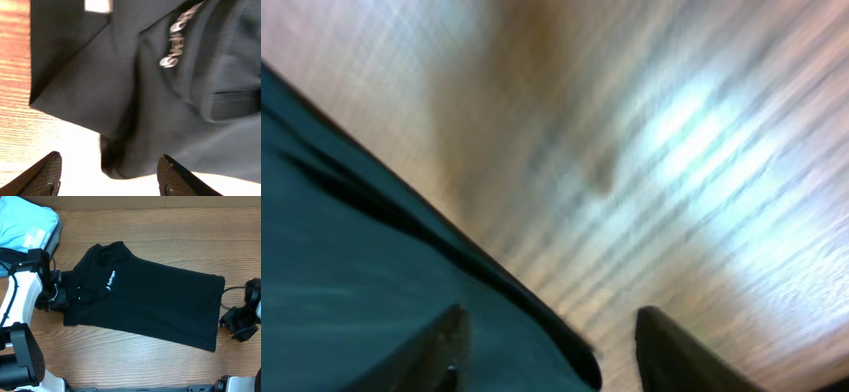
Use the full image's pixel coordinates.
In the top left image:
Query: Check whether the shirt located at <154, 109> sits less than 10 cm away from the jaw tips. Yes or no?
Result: yes
